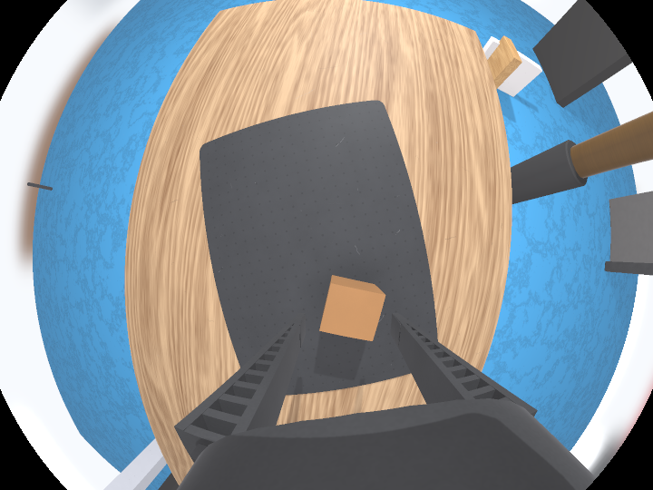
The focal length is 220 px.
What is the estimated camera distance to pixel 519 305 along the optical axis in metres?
0.887

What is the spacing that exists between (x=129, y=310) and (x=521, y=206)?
5.189 ft

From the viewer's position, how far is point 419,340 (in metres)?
0.101

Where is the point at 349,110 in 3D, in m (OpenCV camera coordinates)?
(0.028, -0.162, 0.232)

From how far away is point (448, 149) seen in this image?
0.228 m

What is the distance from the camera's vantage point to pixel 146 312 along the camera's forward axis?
244 mm

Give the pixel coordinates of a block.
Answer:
[352,308]

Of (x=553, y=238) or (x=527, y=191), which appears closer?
(x=527, y=191)

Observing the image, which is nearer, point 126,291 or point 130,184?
point 126,291

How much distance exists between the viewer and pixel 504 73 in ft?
2.060

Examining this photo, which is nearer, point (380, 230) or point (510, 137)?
point (380, 230)

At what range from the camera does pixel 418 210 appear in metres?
0.230

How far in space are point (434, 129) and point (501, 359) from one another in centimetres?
136.5

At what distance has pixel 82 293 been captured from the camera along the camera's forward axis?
3.359 feet

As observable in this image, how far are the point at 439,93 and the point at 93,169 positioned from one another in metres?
2.277

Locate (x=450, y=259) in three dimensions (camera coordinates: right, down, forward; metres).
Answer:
(0.142, 0.017, 0.227)

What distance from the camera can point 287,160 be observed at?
0.234 meters

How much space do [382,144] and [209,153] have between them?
0.213 metres
